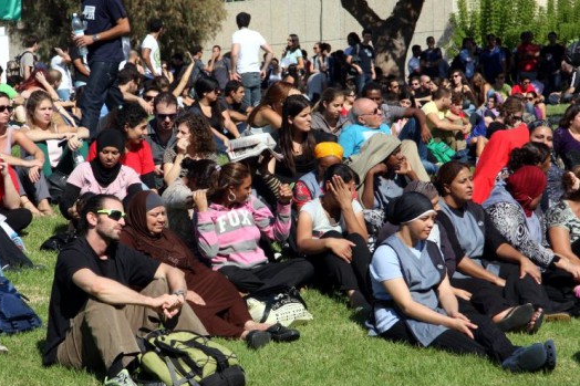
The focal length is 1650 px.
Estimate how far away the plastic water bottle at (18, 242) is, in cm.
1503.8
